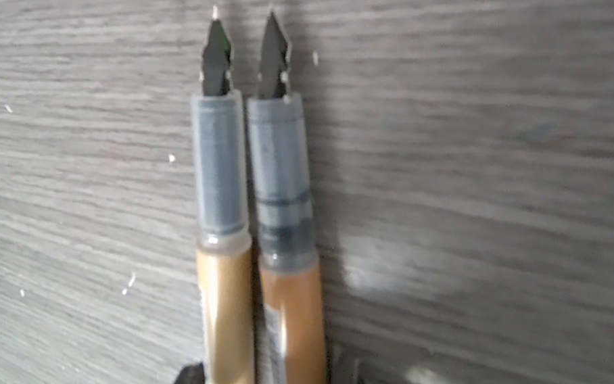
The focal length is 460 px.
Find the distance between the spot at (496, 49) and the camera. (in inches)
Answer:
Around 2.7 in.
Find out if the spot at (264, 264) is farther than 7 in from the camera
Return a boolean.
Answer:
False
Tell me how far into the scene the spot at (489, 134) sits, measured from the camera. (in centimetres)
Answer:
That's 7.4 cm.
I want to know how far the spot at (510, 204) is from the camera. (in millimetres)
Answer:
The camera is 76 mm from the spot at (510, 204).
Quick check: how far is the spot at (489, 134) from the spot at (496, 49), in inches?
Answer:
Around 0.5 in.
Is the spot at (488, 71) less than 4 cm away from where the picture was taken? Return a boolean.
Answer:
False
